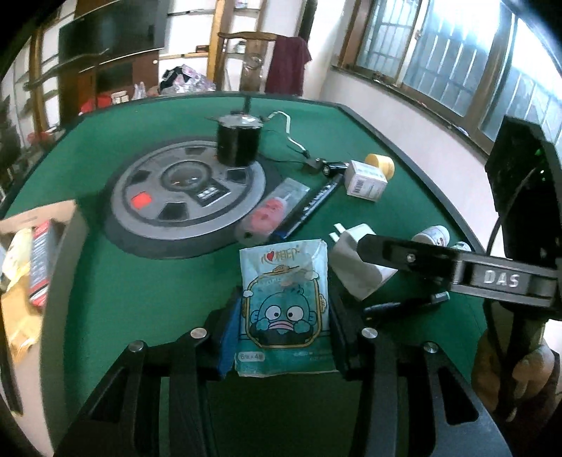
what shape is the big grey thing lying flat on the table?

It's a round, flat disc.

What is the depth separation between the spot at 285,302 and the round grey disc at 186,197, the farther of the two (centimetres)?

Roughly 10.6 cm.

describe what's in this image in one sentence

A black gripper is at a packet with a blue cartoon face, above a green table scattered with a grey disc, pens, small boxes and other odds and ends, with windows and chairs in the background.

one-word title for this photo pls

Gripper

